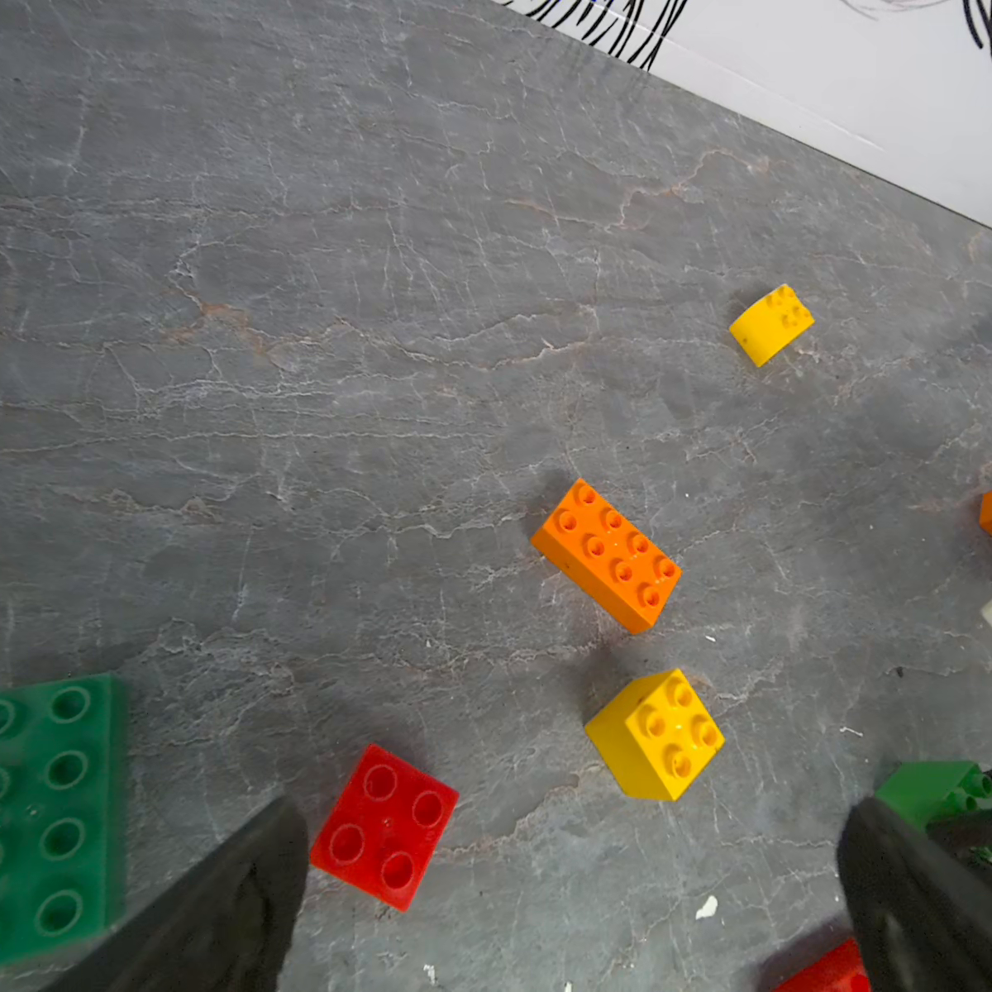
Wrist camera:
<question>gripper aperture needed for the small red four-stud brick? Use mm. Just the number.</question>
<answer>31</answer>
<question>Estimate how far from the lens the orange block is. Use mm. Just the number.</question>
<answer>242</answer>
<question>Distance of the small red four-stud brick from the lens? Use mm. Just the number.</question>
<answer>158</answer>
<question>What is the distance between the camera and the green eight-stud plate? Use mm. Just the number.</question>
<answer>145</answer>
